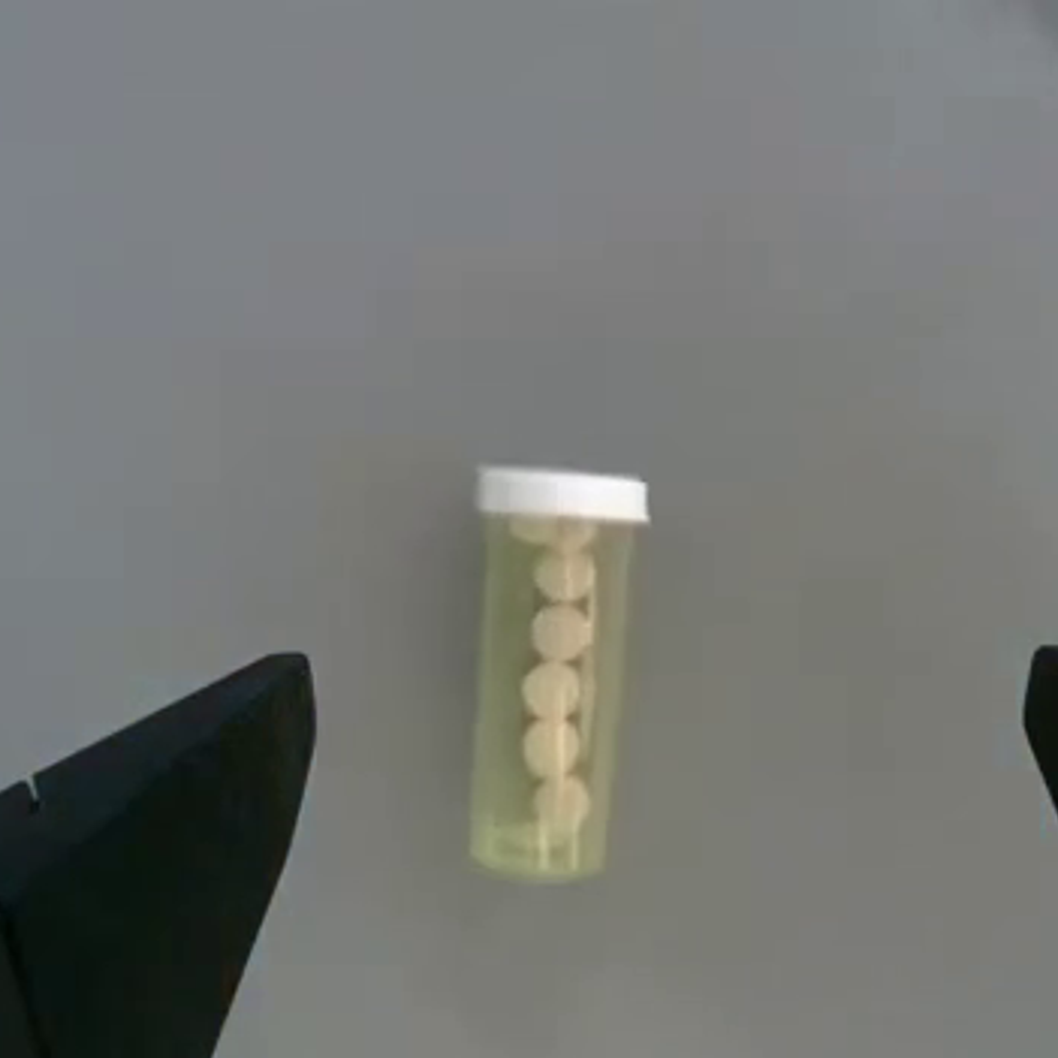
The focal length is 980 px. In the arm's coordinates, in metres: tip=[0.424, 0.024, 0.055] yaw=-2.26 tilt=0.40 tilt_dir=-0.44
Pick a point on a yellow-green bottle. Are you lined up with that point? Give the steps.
Yellow-green bottle: pixel (556, 670)
Spot straight below the gripper: (697, 661)
Gap right in the picture ≈ -0.024 m
Gap up in the picture ≈ -0.001 m
Picture right, in the arm's axes = (cos(yaw), sin(yaw)) = (cos(-2.26), sin(-2.26)) = (-0.636, -0.772)
Picture up, in the arm's axes = (-sin(yaw), cos(yaw)) = (0.772, -0.636)
Move = gap right · picture right + gap up · picture up = -0.024 · (-0.636, -0.772) + (-0.001) · (0.772, -0.636) = (0.014, 0.019) m
Goal = tip + move = (0.424, 0.024) + (0.014, 0.019) = (0.438, 0.043) m
Length of the move = √(0.014² + 0.019²) = 0.024 m
Lined up (within 0.02 m)? 0.024 ≥ 0.02, so no
